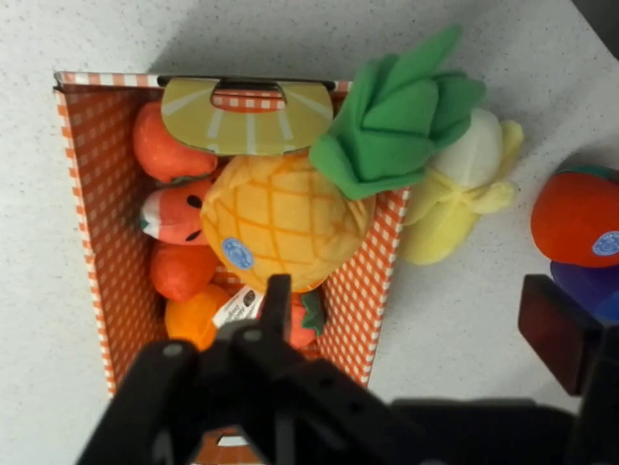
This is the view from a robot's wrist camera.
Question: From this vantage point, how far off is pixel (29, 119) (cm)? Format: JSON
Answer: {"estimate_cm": 32.0}

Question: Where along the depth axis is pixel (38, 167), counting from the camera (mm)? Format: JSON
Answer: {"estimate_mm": 338}

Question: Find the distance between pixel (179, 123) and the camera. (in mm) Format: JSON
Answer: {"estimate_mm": 212}

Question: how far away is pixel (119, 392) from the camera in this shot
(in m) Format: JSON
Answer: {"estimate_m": 0.097}

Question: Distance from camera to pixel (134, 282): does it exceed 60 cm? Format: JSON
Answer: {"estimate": false}

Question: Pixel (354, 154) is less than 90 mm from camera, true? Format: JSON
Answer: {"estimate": false}

